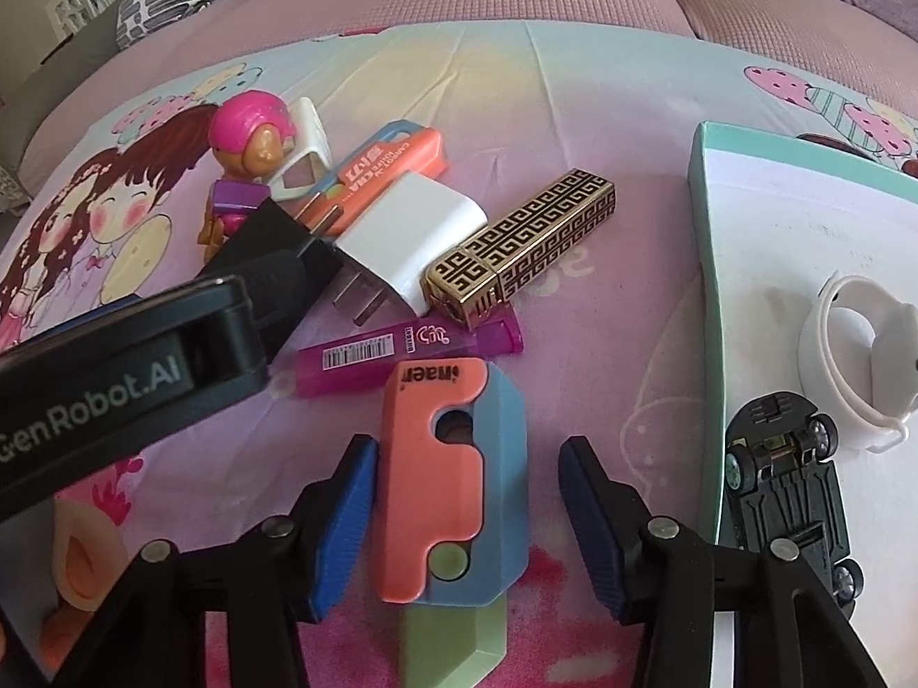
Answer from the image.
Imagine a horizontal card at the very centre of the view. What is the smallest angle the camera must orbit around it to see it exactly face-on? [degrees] 28°
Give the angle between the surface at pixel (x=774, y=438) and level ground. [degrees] 1°
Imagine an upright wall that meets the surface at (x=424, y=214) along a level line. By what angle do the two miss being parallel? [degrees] 84°
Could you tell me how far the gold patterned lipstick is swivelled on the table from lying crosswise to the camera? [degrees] 42°
